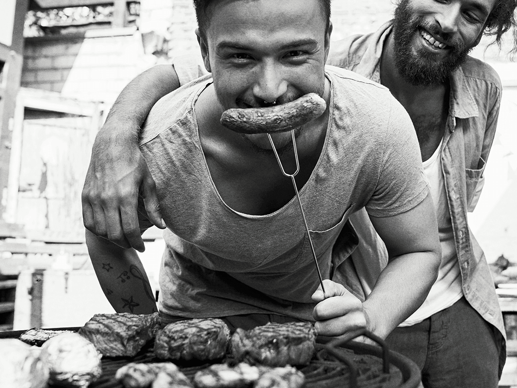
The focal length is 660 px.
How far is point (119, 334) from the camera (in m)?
1.480
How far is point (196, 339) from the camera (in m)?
1.429
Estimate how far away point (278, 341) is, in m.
1.386
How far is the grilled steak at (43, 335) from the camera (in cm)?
159.5
